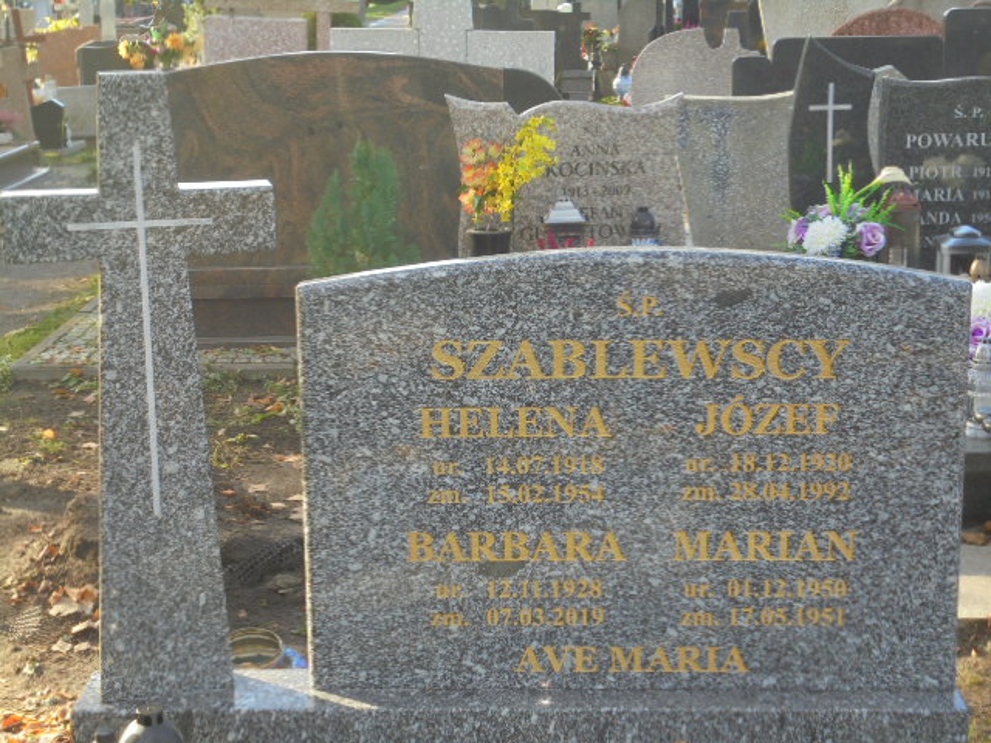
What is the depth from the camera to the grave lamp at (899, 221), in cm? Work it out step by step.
Opposite edges: (893, 166), (908, 266)
Real span across the line of sight: about 28.8 cm
Span in pixels = sqrt((908 - 893)^2 + (266 - 166)^2) = 101 px
Focal length: about 1830 px
Depth = focal length * real span / span in pixels = 1830 * 28.8 / 101 = 521.8 cm
